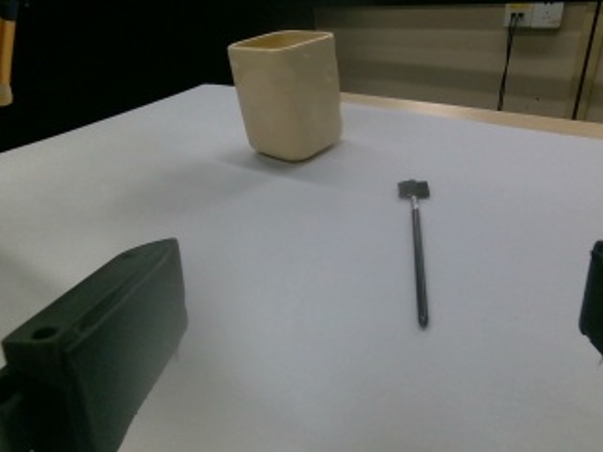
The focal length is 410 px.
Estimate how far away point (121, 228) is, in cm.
33.9
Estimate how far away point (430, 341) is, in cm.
21.3
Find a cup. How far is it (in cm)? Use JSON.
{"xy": [281, 61], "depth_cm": 35.2}
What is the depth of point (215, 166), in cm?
42.6
